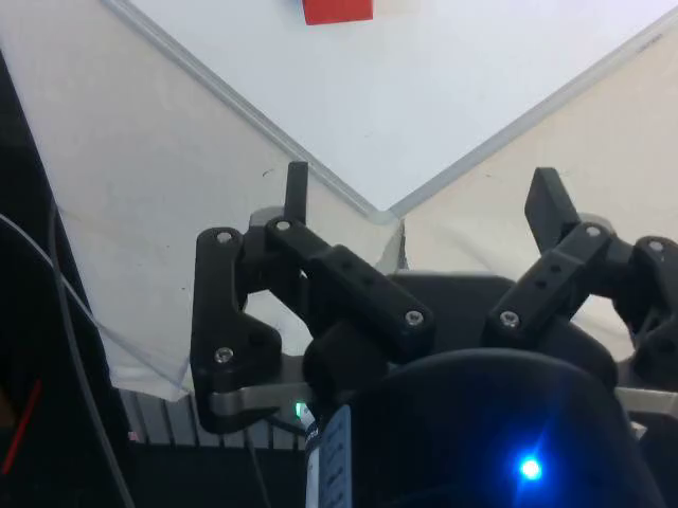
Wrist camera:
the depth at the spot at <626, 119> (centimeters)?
I'd say 59.8cm.
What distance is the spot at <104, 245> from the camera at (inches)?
Estimated at 28.9in.
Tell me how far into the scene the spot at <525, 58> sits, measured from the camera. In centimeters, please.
Approximately 55.3cm.
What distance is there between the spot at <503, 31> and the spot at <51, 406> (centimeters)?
About 89.5cm.
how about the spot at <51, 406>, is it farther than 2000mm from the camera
No
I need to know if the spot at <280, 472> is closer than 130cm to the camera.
Yes
